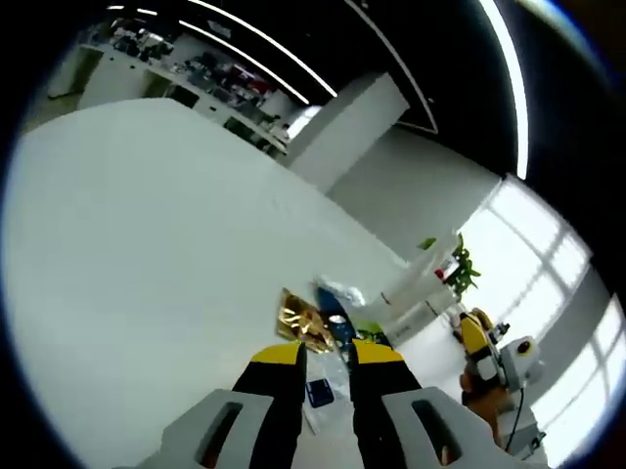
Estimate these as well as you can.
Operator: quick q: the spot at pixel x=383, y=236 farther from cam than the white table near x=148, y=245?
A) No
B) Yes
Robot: B
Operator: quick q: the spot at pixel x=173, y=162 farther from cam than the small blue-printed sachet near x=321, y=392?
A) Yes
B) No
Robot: A
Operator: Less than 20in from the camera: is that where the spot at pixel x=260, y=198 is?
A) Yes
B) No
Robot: A
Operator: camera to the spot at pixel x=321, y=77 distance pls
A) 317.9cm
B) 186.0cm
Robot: A
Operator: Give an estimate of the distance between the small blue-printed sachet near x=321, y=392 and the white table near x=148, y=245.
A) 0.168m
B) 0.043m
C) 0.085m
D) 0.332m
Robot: A
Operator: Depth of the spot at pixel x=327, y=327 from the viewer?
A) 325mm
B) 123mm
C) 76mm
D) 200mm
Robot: D
